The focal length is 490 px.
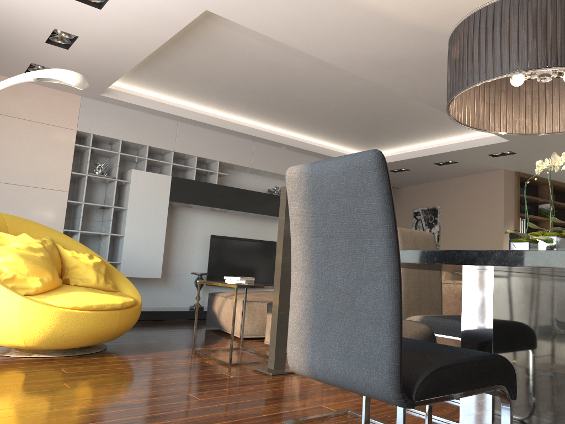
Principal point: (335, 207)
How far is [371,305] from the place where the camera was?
1104 millimetres

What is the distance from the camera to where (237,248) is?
6.97 meters

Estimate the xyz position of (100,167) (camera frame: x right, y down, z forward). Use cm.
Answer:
(-287, -49, 592)

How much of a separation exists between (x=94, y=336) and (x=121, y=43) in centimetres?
240

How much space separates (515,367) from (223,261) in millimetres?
5613

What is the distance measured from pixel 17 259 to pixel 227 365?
5.14 ft

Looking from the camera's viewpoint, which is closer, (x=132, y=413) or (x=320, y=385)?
(x=132, y=413)

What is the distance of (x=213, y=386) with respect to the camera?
9.13ft

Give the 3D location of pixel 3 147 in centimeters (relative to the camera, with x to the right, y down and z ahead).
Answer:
(-341, -61, 497)

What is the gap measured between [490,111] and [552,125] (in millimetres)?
351

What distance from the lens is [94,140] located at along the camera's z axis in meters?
5.85

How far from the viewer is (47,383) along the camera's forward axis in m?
2.62

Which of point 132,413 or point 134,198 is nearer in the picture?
point 132,413

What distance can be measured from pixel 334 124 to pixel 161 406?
4845 mm

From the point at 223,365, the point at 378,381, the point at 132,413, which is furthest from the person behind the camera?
the point at 223,365

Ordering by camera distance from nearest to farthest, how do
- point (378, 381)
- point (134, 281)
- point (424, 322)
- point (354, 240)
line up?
point (378, 381), point (354, 240), point (424, 322), point (134, 281)

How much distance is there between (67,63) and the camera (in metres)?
4.61

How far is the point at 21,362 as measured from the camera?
10.1 feet

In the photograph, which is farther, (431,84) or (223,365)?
(431,84)

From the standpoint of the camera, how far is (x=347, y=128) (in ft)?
22.3

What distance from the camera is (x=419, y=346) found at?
1355 mm

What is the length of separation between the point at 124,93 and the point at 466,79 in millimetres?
4818

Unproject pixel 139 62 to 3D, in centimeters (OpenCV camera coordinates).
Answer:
(-181, -134, 447)
